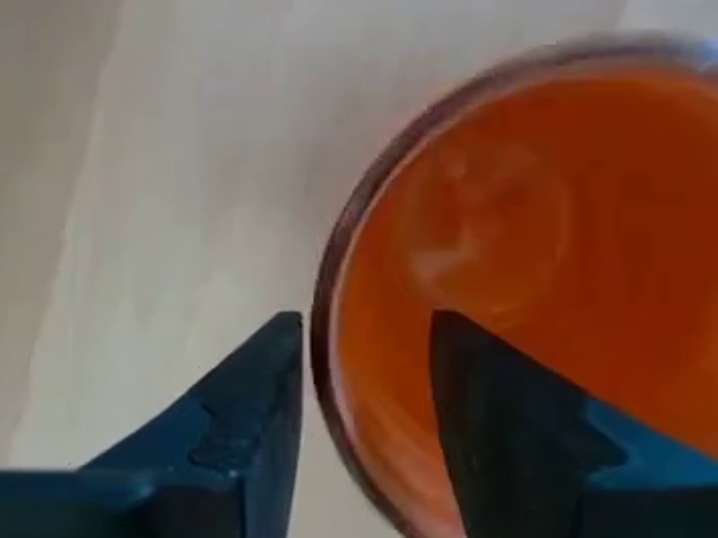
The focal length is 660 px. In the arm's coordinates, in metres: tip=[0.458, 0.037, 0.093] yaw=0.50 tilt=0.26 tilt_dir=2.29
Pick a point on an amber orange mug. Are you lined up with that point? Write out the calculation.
Amber orange mug: at (510, 207)
Spot straight below the gripper: (355, 253)
Offset right in the image ≈ 0.044 m
Offset up in the image ≈ 0.015 m
Image right, in the arm's axes = (cos(yaw), sin(yaw)) = (cos(0.50), sin(0.50)) = (0.878, 0.479)
Image up, in the arm's axes = (-sin(yaw), cos(yaw)) = (-0.479, 0.878)
Move = offset right * image right + offset up * image up = 0.044 * (0.878, 0.479) + 0.015 * (-0.479, 0.878) = (0.031, 0.034) m
Goal = tip + move = (0.458, 0.037) + (0.031, 0.034) = (0.489, 0.071) m
Distance to move = sqrt(0.031^2 + 0.034^2) = 0.046 m
Lined up (within 0.02 m)? 0.046 >= 0.02, so no
